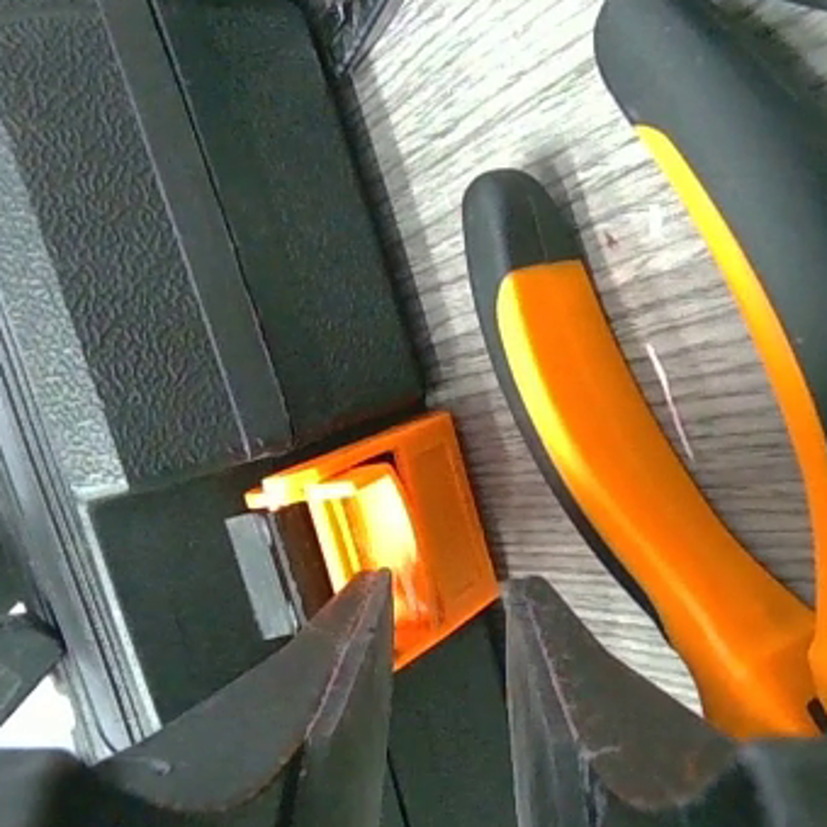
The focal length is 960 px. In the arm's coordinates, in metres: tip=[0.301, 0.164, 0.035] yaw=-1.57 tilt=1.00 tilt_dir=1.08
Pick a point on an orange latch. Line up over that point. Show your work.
Orange latch: pixel (390, 524)
Where the gripper would land: (570, 540)
Error right in the image ≈ -0.012 m
Error up in the image ≈ 0.008 m
Image right, in the arm's axes = (cos(yaw), sin(yaw)) = (cos(-1.57), sin(-1.57)) = (0.001, -1.000)
Image up, in the arm's axes = (-sin(yaw), cos(yaw)) = (1.000, 0.001)
Move = error right × image right + error up × image up = -0.012 × (0.001, -1.000) + 0.008 × (1.000, 0.001) = (0.008, 0.012) m
Goal = tip + move = (0.301, 0.164) + (0.008, 0.012) = (0.309, 0.176) m
Length of the move = √(0.008² + 0.012²) = 0.014 m
Lined up before moving (within 0.02 m)? 0.014 < 0.02, so yes
